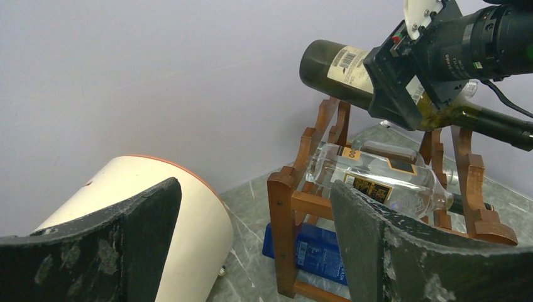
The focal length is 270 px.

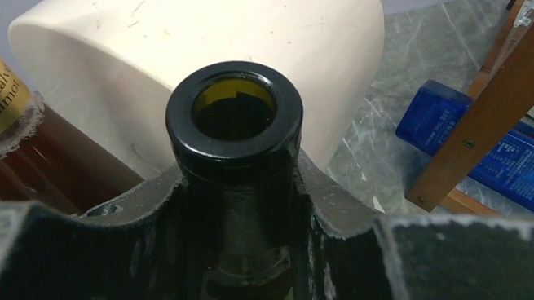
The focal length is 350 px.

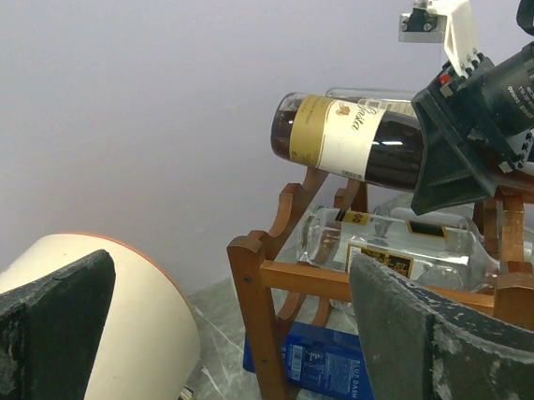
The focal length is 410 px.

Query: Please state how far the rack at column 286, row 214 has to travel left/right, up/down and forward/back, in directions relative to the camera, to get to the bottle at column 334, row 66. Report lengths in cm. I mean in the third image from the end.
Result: Right by 6.7 cm; up by 19.2 cm; forward by 3.5 cm.
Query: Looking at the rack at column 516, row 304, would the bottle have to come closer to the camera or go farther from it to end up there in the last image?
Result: Closer.
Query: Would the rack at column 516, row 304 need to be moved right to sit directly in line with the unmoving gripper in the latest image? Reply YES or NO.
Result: NO.
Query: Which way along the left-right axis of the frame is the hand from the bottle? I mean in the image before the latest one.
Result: Right.
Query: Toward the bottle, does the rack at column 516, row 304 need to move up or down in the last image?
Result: Up.
